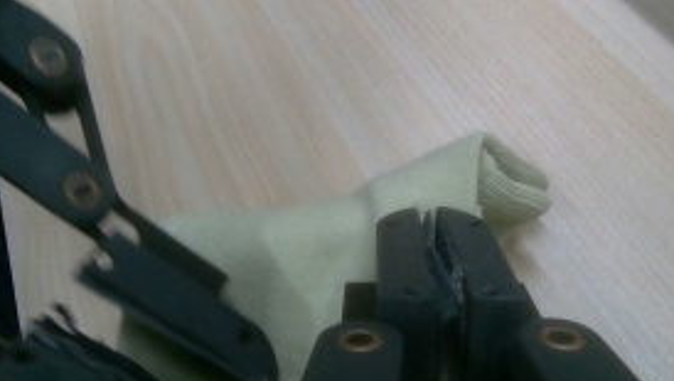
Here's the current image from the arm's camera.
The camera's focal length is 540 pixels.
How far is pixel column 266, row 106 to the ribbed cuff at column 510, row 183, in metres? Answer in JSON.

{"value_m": 0.096}

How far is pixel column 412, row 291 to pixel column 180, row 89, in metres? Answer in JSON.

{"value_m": 0.146}

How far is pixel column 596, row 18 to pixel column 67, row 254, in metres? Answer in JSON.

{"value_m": 0.179}

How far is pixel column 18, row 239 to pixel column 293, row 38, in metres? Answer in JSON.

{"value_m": 0.112}

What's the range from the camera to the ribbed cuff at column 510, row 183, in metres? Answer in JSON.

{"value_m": 0.107}

